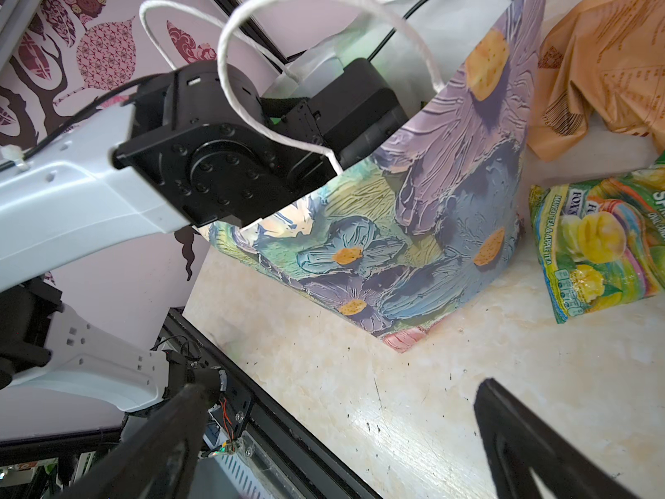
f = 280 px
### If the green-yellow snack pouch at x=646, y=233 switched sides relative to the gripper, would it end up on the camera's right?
No.

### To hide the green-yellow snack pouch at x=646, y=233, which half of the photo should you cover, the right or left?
Right.

